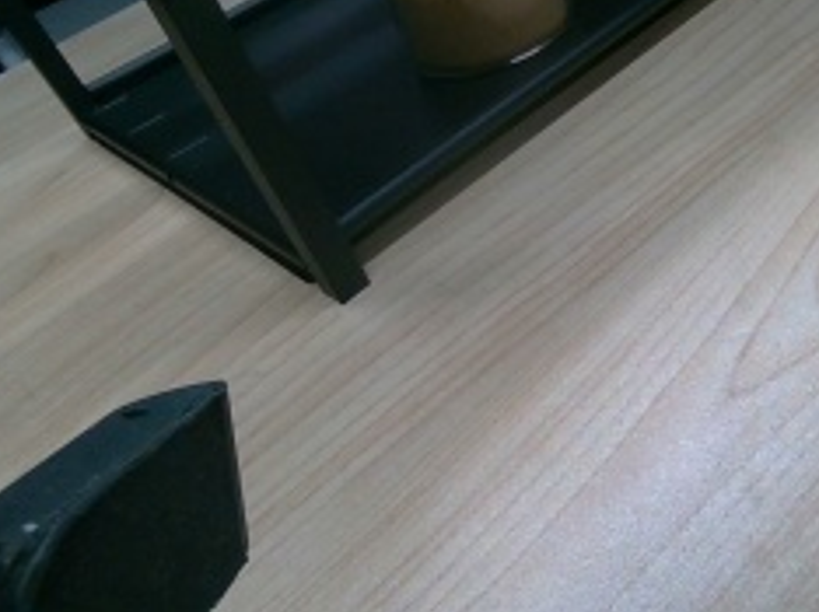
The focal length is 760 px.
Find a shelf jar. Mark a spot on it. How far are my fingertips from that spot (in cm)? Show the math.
Where the fingertips would meet: pixel (593, 412), depth ~ 11.2 cm
Shelf jar: pixel (470, 1), depth ~ 21.9 cm
Ahead = object depth - fingertip depth = 21.9 - 11.2 = 10.7 cm
Right of the fingertips ~ -2.5 cm
Down from the fingertips ~ -11.3 cm
Distance = sqrt(ahead**2 + right**2 + down**2) = sqrt(10.7**2 + (-2.5)**2 + (-11.3)**2) = 15.8 cm
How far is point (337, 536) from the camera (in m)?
0.14
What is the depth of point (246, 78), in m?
0.14
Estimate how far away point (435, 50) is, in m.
0.23
